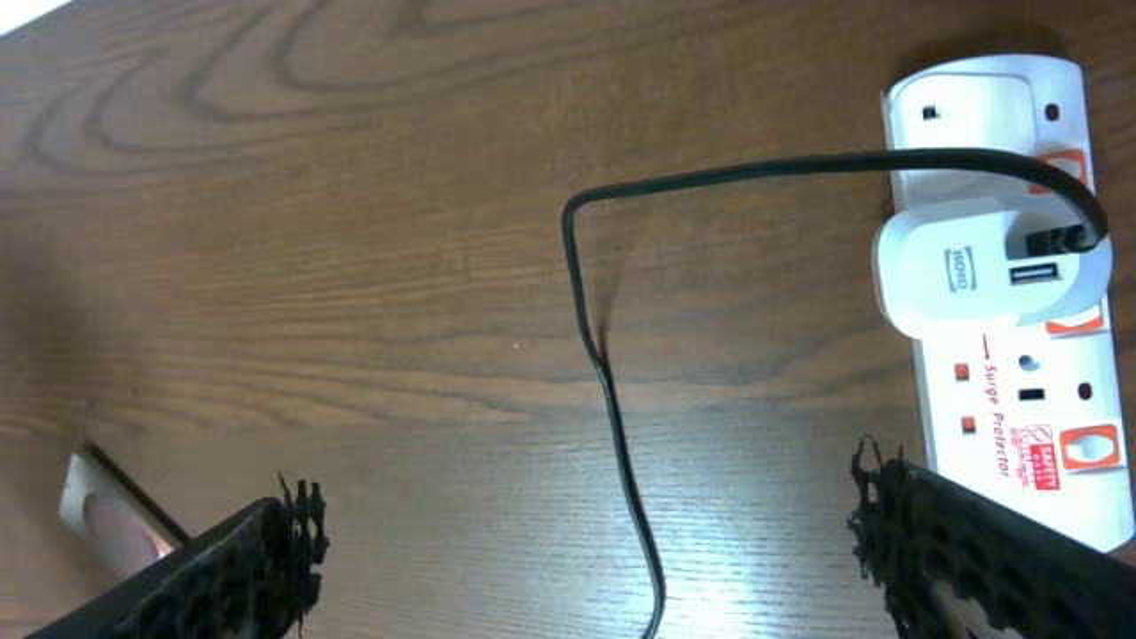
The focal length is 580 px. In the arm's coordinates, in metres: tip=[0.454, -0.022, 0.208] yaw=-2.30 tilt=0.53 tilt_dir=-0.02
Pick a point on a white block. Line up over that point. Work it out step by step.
White block: pixel (970, 265)
Spot straight below the gripper: (714, 370)
Error right in the picture ≈ 0.096 m
Error up in the picture ≈ 0.049 m
Picture right, in the arm's axes = (cos(yaw), sin(yaw)) = (cos(-2.30), sin(-2.30)) = (-0.666, -0.746)
Picture up, in the arm's axes = (-sin(yaw), cos(yaw)) = (0.746, -0.666)
Move = error right × picture right + error up × picture up = 0.096 × (-0.666, -0.746) + 0.049 × (0.746, -0.666) = (-0.027, -0.104) m
Target = tip + move = (0.454, -0.022) + (-0.027, -0.104) = (0.427, -0.126) m
Length of the move = √((-0.027)² + (-0.104)²) = 0.107 m
Lined up before moving (within 0.02 m)? 0.107 ≥ 0.02, so no
